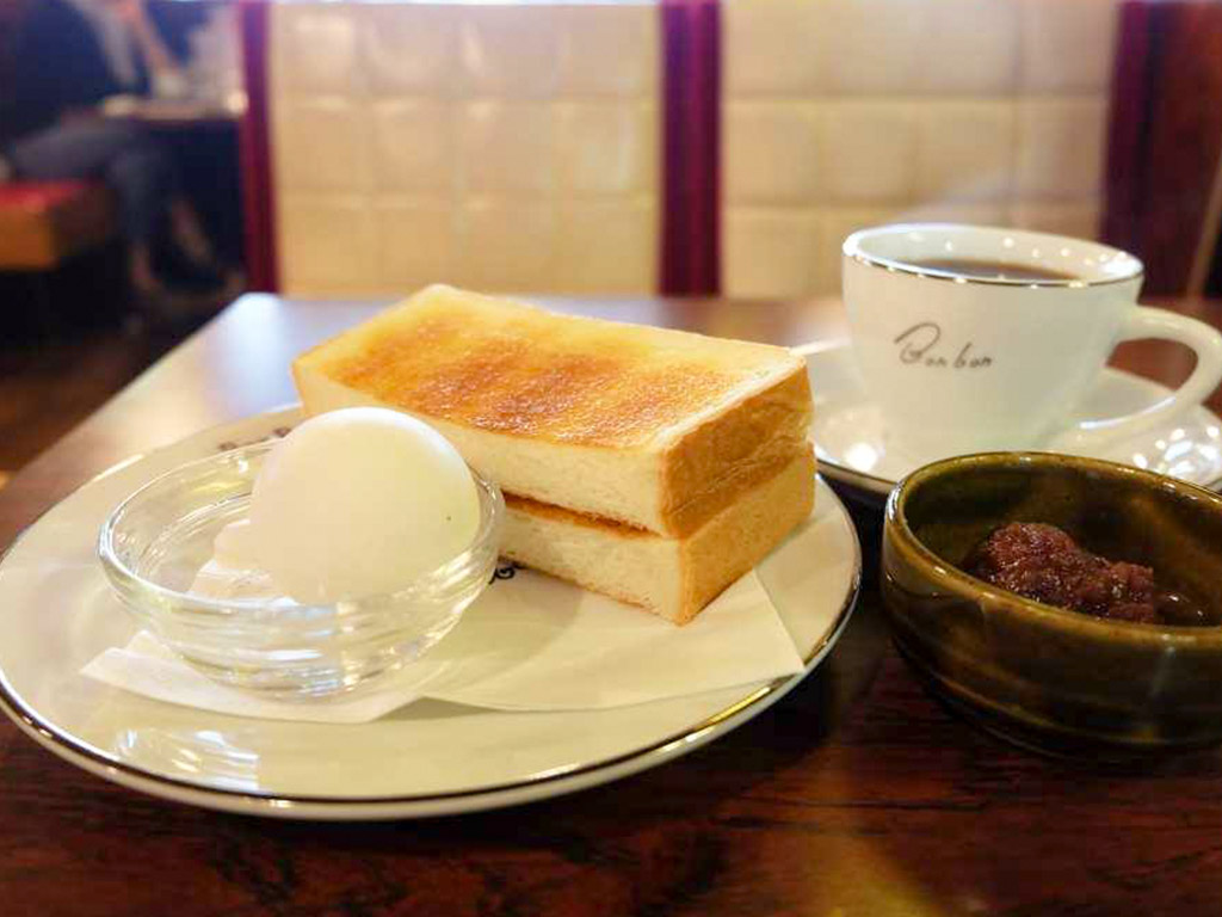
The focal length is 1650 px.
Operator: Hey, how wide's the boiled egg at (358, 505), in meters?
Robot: 0.04 m
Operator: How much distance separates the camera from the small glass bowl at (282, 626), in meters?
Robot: 0.32 m
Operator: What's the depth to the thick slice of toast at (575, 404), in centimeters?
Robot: 40 cm
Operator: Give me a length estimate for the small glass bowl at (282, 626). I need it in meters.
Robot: 0.07 m
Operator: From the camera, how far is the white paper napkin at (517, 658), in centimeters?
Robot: 35 cm
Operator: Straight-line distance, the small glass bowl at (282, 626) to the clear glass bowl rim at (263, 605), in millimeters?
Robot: 6 mm
